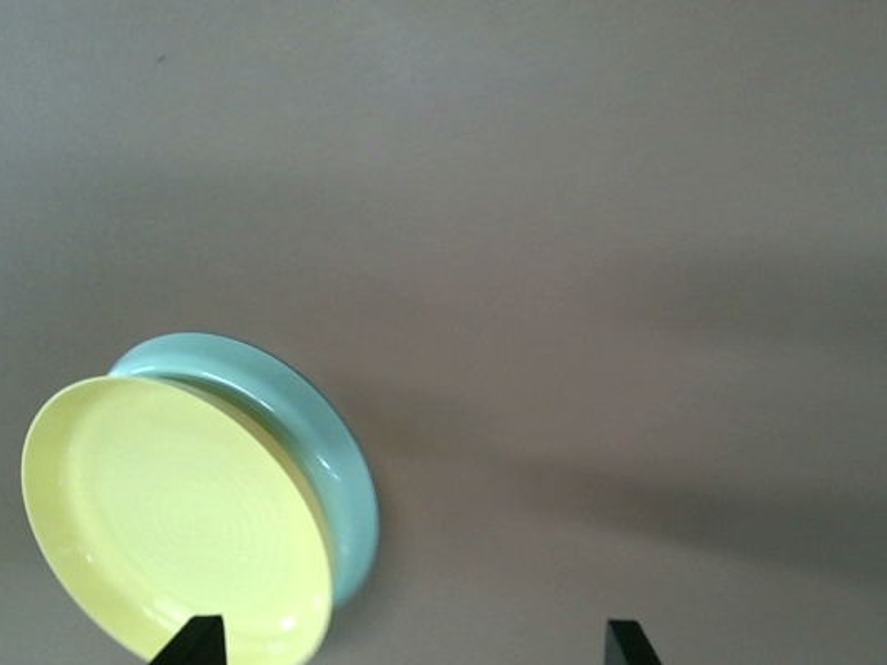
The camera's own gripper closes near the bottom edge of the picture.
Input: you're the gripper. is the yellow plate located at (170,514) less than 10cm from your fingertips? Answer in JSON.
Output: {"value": false}
